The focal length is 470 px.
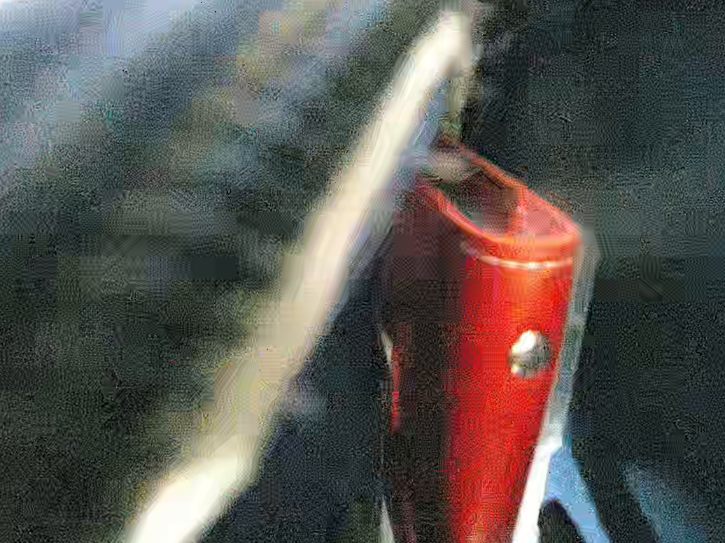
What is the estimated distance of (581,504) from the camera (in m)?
0.12

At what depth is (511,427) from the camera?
7.8 cm

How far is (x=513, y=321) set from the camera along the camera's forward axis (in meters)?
0.07

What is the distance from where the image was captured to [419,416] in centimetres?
8.8

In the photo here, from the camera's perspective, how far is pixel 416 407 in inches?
3.47

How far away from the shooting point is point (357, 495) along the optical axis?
0.335ft
